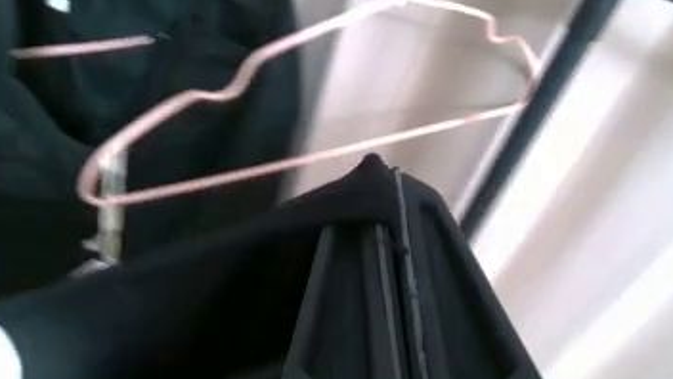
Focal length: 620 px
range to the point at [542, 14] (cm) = 60.5
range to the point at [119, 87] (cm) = 57.4
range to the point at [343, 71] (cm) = 68.5
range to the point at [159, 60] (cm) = 57.4
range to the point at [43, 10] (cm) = 52.5
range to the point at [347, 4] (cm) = 63.9
